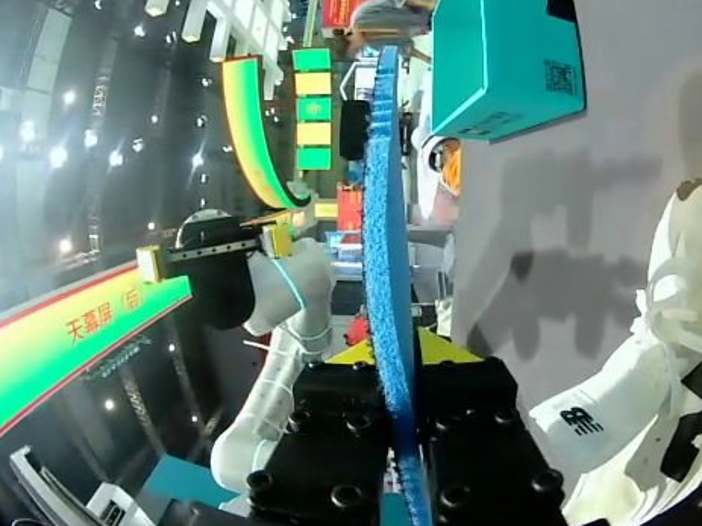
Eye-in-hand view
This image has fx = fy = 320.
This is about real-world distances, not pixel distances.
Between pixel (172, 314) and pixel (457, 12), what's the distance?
6980 millimeters

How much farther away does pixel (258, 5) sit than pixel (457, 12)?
5842 millimeters

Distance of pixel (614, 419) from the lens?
108 millimeters

